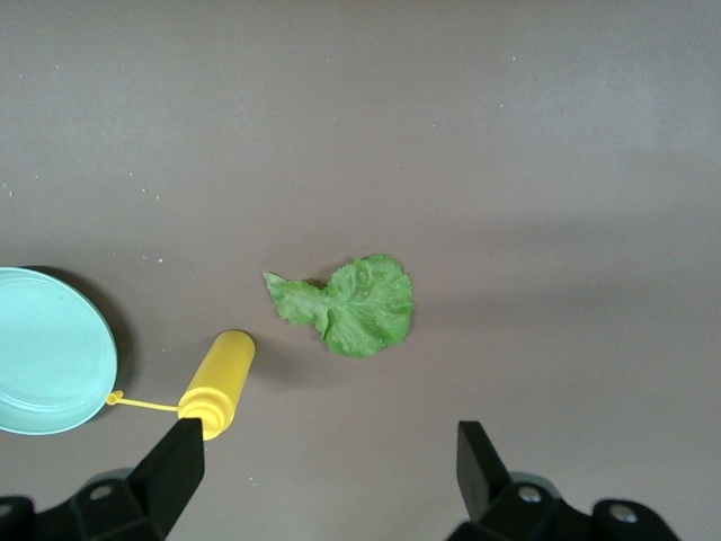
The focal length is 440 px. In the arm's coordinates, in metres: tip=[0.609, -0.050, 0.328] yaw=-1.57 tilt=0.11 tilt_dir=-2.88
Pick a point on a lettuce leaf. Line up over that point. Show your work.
Lettuce leaf: pixel (362, 312)
Spot straight below the gripper: (342, 262)
Offset right in the image ≈ 0.021 m
Offset up in the image ≈ -0.056 m
Image right, in the arm's axes = (cos(yaw), sin(yaw)) = (cos(-1.57), sin(-1.57)) = (0.001, -1.000)
Image up, in the arm's axes = (-sin(yaw), cos(yaw)) = (1.000, 0.001)
Move = offset right · image right + offset up · image up = 0.021 · (0.001, -1.000) + (-0.056) · (1.000, 0.001) = (-0.056, -0.021) m
Goal = tip + move = (0.609, -0.050) + (-0.056, -0.021) = (0.553, -0.071) m
Distance to move = √((-0.056)² + (-0.021)²) = 0.060 m
Already lined up (within 0.02 m)? 0.060 ≥ 0.02, so no
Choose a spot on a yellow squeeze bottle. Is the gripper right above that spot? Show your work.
Yellow squeeze bottle: pixel (211, 397)
Spot straight below the gripper: (342, 262)
Offset right in the image ≈ -0.114 m
Offset up in the image ≈ -0.092 m
Image right, in the arm's axes = (cos(yaw), sin(yaw)) = (cos(-1.57), sin(-1.57)) = (0.001, -1.000)
Image up, in the arm's axes = (-sin(yaw), cos(yaw)) = (1.000, 0.001)
Move = offset right · image right + offset up · image up = -0.114 · (0.001, -1.000) + (-0.092) · (1.000, 0.001) = (-0.092, 0.114) m
Goal = tip + move = (0.609, -0.050) + (-0.092, 0.114) = (0.517, 0.064) m
Distance to move = √((-0.092)² + 0.114²) = 0.146 m
Lined up (within 0.02 m)? 0.146 ≥ 0.02, so no
